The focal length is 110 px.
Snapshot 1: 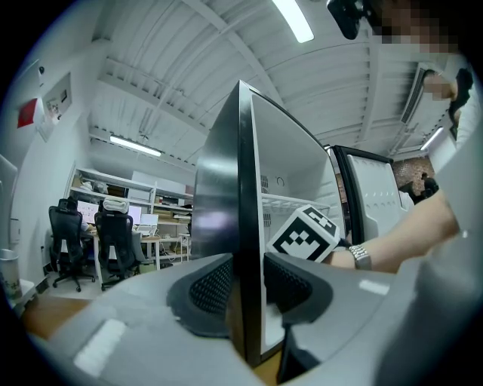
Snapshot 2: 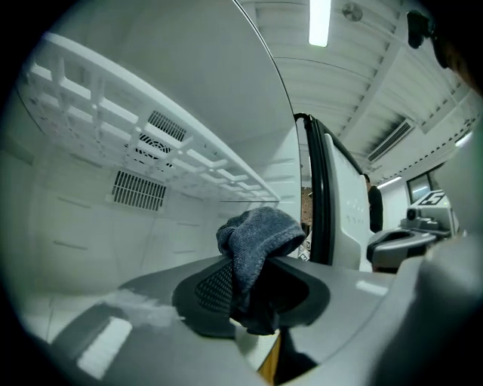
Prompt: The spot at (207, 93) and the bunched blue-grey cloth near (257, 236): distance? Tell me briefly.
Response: Around 0.278 metres, point to point.

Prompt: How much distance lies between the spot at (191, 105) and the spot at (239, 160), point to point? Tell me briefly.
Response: Around 0.242 metres.

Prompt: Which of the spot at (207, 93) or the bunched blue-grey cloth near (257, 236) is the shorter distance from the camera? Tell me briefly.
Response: The bunched blue-grey cloth near (257, 236), I think.

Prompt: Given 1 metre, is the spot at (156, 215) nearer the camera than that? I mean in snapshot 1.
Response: no

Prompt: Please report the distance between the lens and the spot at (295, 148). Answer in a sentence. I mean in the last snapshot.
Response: Its depth is about 0.225 metres.

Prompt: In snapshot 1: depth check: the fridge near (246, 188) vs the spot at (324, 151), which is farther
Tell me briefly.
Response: Farther: the spot at (324, 151)

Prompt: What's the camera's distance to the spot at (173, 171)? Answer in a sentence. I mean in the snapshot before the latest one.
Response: I'd say 3.415 metres.

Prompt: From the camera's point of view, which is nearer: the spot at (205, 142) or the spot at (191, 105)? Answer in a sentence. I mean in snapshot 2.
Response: The closer one is the spot at (205, 142).

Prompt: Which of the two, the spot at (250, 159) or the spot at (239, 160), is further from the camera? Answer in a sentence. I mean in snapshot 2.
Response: The spot at (250, 159) is further away.

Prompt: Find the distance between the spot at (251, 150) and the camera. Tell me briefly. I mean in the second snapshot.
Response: Close to 0.278 metres.

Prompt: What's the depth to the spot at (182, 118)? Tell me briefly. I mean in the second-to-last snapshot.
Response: 1.735 metres or so.

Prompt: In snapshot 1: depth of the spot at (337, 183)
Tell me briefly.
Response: 0.346 metres.

